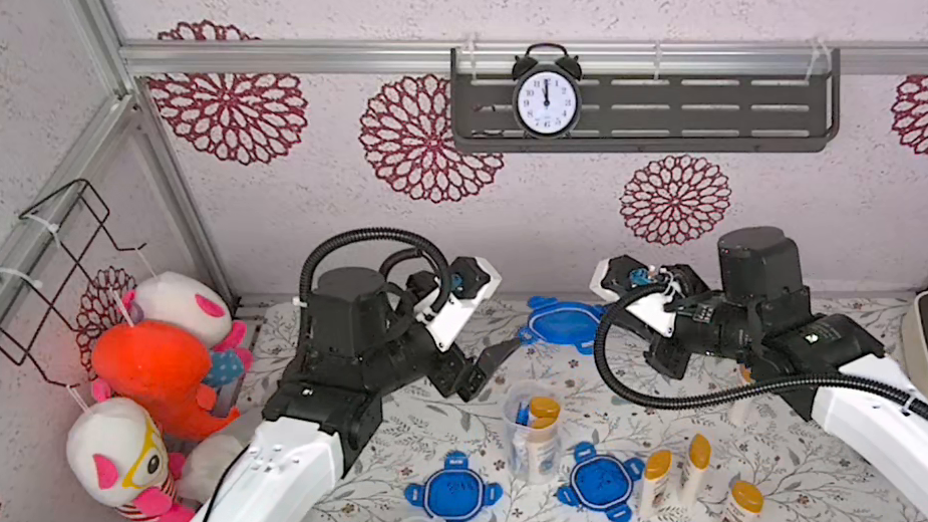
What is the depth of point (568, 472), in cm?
102.7
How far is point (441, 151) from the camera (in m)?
1.07
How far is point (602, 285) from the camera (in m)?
0.68
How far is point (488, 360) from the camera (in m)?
0.73
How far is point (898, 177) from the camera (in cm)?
111.9
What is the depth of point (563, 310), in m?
0.79
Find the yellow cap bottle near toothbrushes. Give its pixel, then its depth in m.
(701, 447), 0.923 m
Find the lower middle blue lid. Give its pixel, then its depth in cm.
(604, 483), 102.0 cm
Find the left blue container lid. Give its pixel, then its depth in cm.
(456, 494), 101.2 cm
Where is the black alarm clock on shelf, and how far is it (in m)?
(548, 77), 0.908 m
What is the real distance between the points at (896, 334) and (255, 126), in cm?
101.7
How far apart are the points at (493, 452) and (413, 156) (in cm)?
44.2
